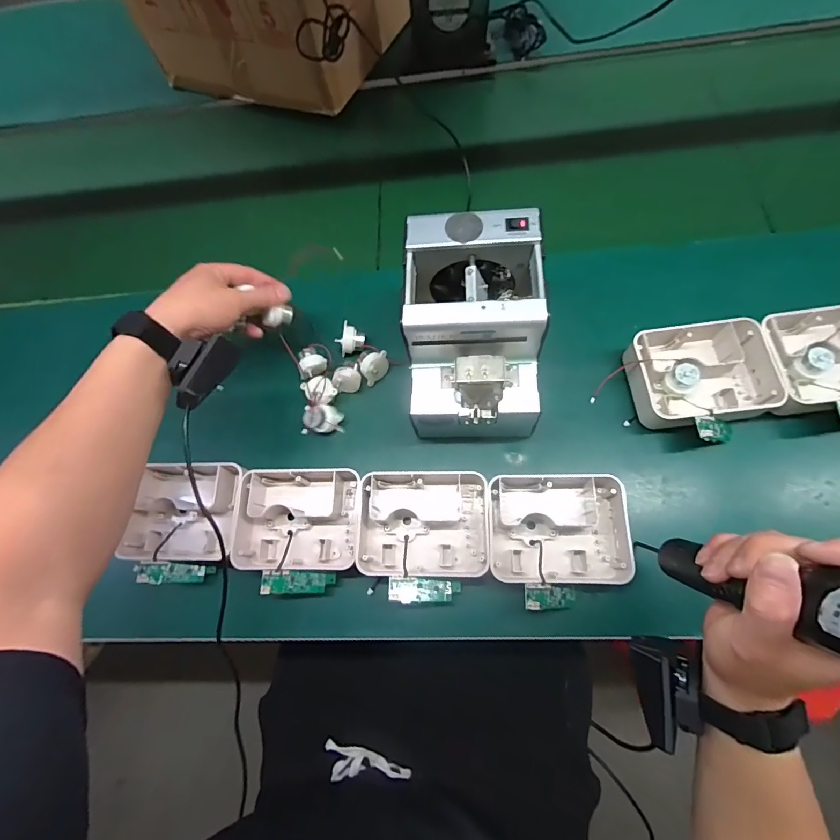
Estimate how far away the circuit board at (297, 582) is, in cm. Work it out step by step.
Opposite edges: (260, 582), (335, 582)
Actual span ≈ 7.4 cm
Span in the image = 335 - 260 = 75 px
Focal length ≈ 430 px
Depth = focal length × actual span / span in the image = 430 × 7.4 / 75 = 42.4 cm
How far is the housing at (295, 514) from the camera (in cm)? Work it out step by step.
Opposite edges: (233, 520), (359, 520)
Actual span ≈ 13.2 cm
Span in the image = 359 - 233 = 126 px
Depth = focal length × actual span / span in the image = 430 × 13.2 / 126 = 45.0 cm
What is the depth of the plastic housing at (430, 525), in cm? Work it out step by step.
Opposite edges: (359, 525), (488, 525)
Actual span ≈ 13.0 cm
Span in the image = 488 - 359 = 129 px
Depth = focal length × actual span / span in the image = 430 × 13.0 / 129 = 43.3 cm
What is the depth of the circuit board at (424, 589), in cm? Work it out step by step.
Opposite edges: (387, 591), (460, 591)
Actual span ≈ 7.0 cm
Span in the image = 460 - 387 = 73 px
Depth = focal length × actual span / span in the image = 430 × 7.0 / 73 = 41.2 cm
